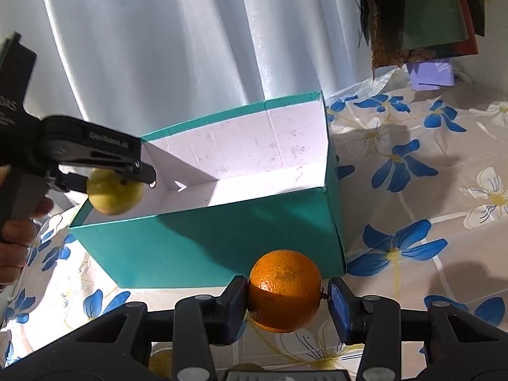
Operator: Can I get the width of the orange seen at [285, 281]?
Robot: 3.1 cm
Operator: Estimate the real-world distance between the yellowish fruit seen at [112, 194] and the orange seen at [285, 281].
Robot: 21.8 cm
